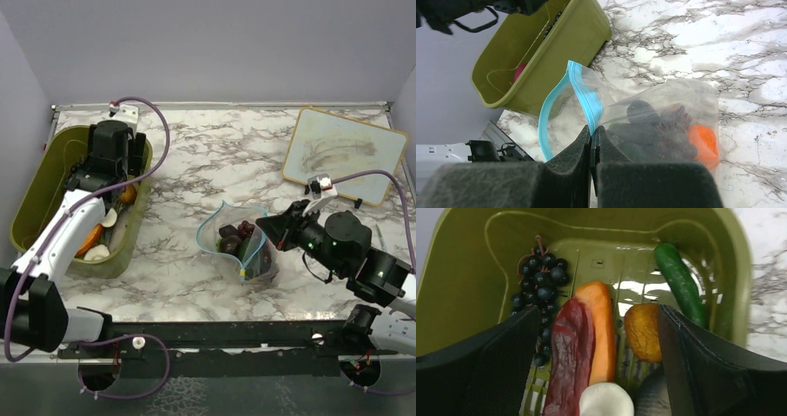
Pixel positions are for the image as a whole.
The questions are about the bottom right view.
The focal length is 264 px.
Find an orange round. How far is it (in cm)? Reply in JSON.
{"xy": [643, 332], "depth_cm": 27.4}
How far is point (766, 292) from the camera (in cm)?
30.4
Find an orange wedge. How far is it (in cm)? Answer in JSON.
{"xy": [601, 317], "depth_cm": 30.8}
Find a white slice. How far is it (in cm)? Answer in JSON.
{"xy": [606, 403], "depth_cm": 26.7}
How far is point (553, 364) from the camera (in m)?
0.317
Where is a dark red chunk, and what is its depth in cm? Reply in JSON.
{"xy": [570, 359], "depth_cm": 31.1}
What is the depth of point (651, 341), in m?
0.270
